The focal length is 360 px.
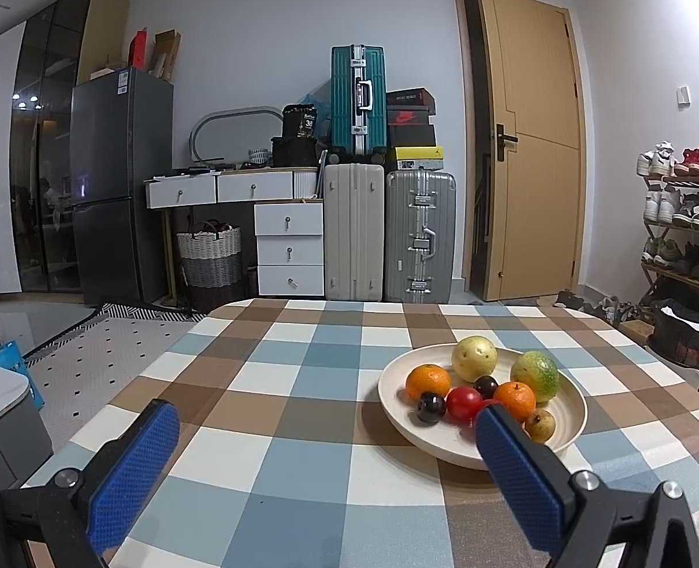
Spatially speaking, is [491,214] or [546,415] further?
[491,214]

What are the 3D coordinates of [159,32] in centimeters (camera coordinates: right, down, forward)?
(-135.4, -189.5, 186.1)

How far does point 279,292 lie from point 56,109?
206.3 cm

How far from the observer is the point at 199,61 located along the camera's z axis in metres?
1.94

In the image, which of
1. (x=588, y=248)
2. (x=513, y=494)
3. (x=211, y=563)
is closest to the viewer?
(x=513, y=494)

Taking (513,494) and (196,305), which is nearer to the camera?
(513,494)

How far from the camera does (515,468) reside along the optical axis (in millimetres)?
78

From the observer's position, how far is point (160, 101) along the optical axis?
72.13 inches

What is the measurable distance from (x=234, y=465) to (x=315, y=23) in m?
2.48

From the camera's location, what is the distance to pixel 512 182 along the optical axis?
6.419 ft

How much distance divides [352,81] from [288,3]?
1.00 metres

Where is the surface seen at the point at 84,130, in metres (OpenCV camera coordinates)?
(-1.585, -0.962, 1.565)

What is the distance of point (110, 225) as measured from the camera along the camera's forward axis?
171.9 centimetres

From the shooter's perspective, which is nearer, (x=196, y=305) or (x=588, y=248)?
(x=196, y=305)

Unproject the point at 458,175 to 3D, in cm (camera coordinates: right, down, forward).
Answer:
(70.9, -69.6, 214.7)

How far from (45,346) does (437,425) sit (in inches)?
74.63

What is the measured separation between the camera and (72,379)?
1054 mm

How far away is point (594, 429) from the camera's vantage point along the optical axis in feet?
0.85

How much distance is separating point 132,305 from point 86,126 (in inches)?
45.87

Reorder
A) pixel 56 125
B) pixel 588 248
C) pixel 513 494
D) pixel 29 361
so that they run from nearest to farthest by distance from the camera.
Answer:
pixel 513 494 → pixel 29 361 → pixel 56 125 → pixel 588 248

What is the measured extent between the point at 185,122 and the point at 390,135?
4.527 ft

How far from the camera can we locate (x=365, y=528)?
0.590ft

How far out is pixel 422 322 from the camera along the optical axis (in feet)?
1.76
